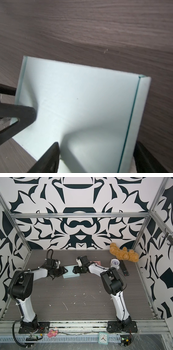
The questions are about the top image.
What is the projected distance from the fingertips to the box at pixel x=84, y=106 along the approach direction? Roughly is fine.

1 centimeter

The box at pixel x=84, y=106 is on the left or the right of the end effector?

Left

